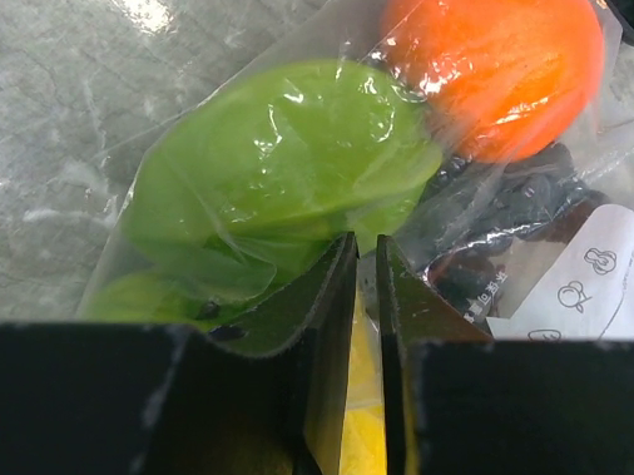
Suppose the green fruit @ (307, 152) is moved to where the orange @ (489, 29) now sits. Which way does it go in the image, right or left?
[A] right [B] left
[A] right

Does the orange @ (489, 29) lie within pixel columns width / 2 to width?
[A] no [B] yes
[B] yes

